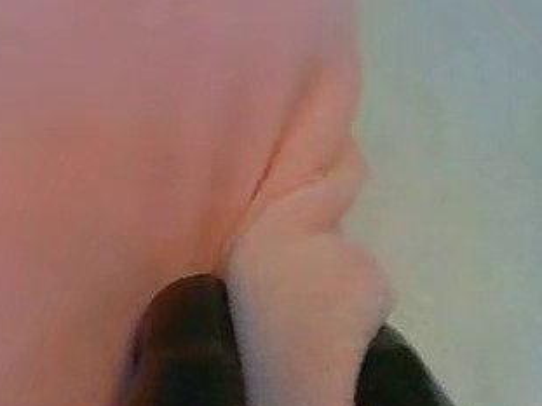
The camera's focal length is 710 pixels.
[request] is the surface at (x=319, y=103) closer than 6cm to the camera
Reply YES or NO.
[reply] NO
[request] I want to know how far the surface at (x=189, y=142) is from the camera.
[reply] about 9.7cm
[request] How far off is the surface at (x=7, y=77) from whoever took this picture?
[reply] about 8.7cm
